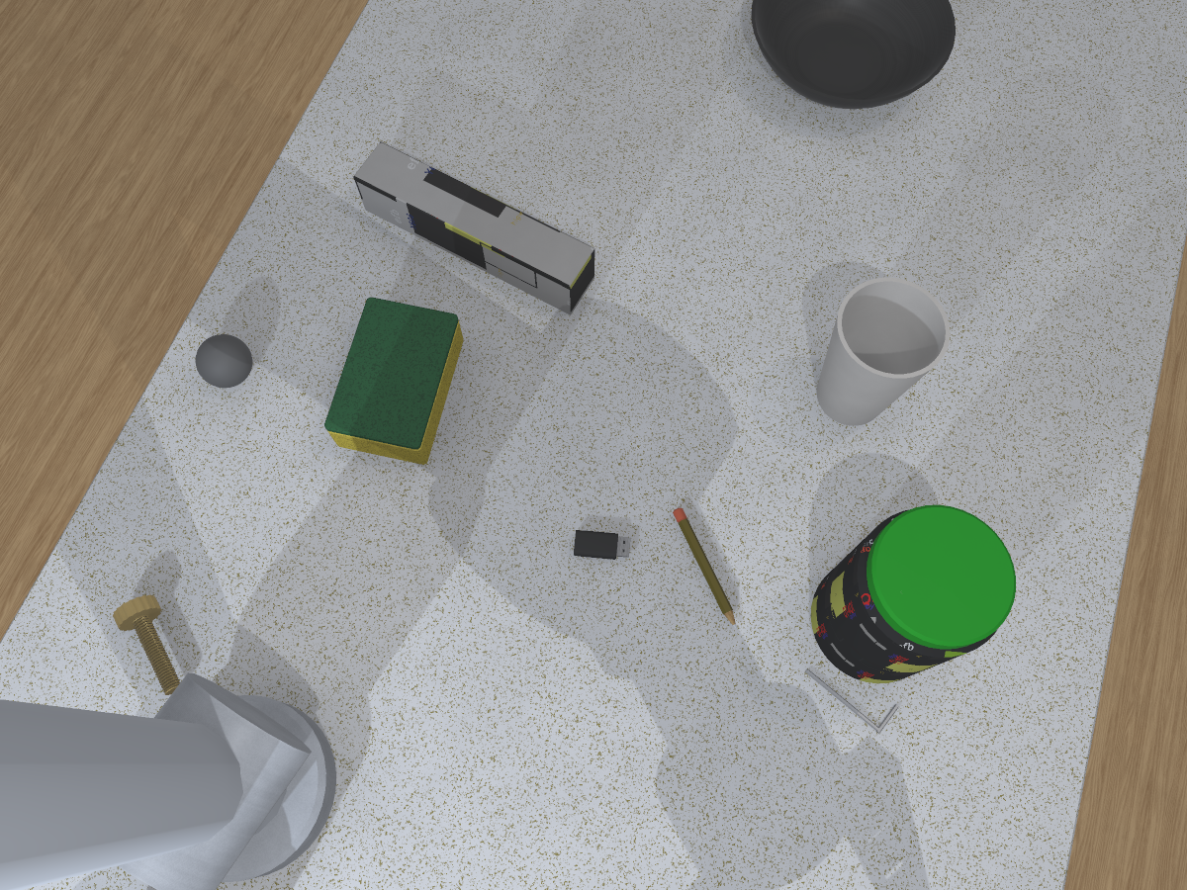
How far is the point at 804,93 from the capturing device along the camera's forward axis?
2.607 ft

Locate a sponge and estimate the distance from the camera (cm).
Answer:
[396,381], 70.6 cm

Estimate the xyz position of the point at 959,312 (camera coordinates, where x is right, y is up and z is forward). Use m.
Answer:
(0.287, 0.103, 0.772)

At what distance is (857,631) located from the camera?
0.590 meters

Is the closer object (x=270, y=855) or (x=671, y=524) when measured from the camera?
(x=270, y=855)

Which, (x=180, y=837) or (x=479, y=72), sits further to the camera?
(x=479, y=72)

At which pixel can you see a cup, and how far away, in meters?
(885, 342), 0.713 meters

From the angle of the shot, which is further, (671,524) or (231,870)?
(671,524)

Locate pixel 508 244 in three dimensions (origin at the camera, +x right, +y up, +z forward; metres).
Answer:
(-0.063, 0.150, 0.737)

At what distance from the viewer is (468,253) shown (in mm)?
769

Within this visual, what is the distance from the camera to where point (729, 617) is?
683 mm

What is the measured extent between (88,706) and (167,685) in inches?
2.48

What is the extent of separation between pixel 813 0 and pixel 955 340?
33.3 cm

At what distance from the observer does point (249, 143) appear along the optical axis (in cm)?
187.2

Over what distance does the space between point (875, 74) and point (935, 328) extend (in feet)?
1.007

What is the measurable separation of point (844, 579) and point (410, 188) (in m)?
0.433

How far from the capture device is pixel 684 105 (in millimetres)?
839

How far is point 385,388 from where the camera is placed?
2.311 ft

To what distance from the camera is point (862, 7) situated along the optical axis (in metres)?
0.861
